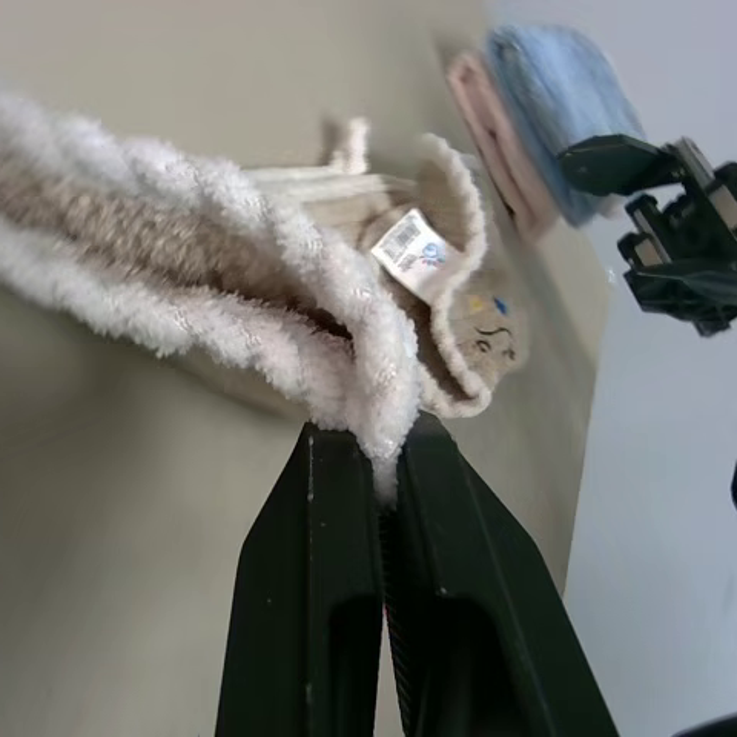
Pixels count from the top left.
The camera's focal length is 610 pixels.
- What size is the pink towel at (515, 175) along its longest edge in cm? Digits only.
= 14.8
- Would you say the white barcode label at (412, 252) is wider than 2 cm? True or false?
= true
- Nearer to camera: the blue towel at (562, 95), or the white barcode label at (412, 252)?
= white barcode label
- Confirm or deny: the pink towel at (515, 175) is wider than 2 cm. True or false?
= true
